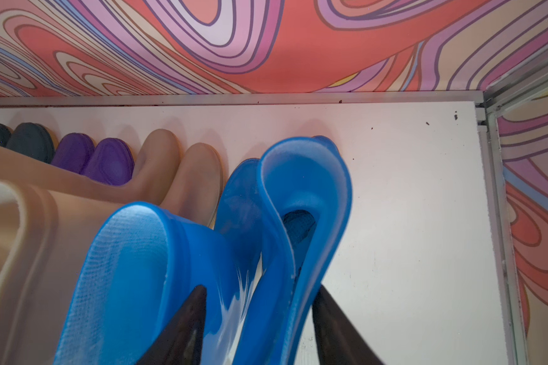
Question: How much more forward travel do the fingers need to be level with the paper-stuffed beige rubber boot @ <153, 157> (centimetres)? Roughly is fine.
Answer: 27 cm

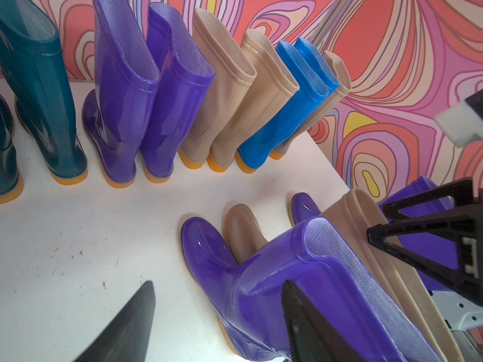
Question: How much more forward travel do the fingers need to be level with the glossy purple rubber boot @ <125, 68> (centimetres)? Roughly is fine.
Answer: 17 cm

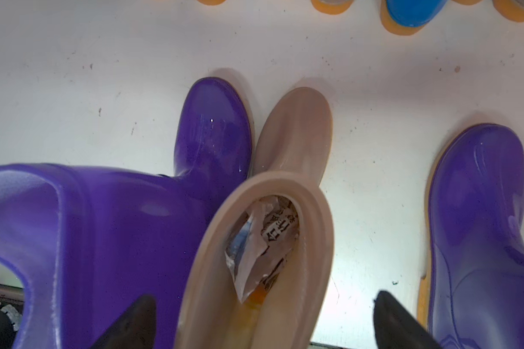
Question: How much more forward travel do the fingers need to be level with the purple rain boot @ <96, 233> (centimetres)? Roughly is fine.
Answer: 3 cm

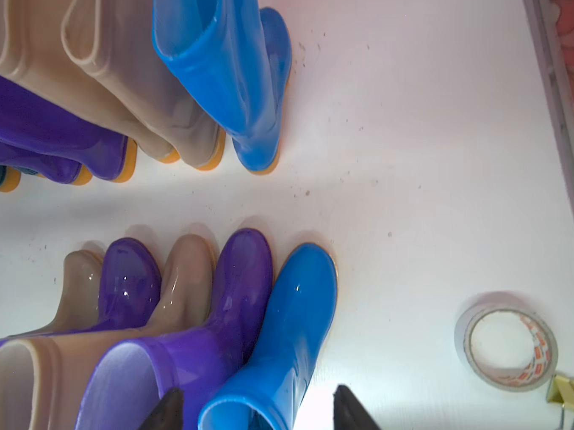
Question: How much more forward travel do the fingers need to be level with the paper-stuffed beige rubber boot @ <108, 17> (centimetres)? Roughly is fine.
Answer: 19 cm

